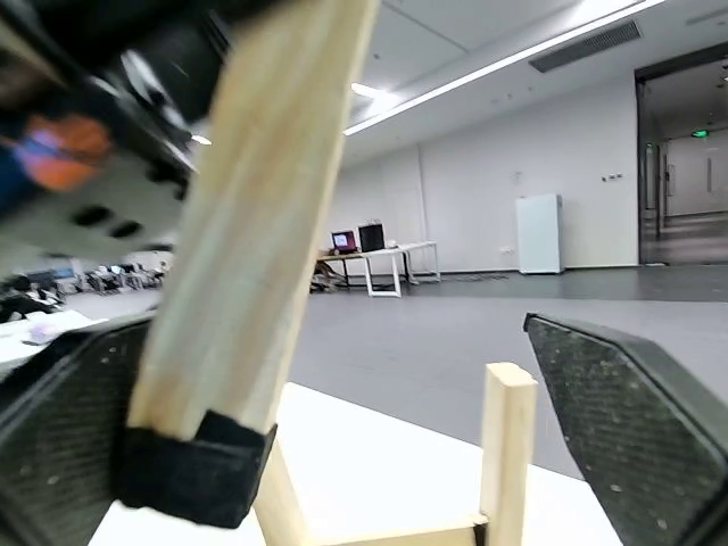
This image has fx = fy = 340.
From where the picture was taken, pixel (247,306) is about 2.8 inches away.
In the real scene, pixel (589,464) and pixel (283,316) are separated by 2.9 inches, point to point.
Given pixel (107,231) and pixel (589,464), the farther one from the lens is pixel (107,231).
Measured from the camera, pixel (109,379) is 2.8 inches away.
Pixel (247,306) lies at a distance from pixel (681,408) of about 3.2 inches.
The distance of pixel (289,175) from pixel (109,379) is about 2.2 inches.
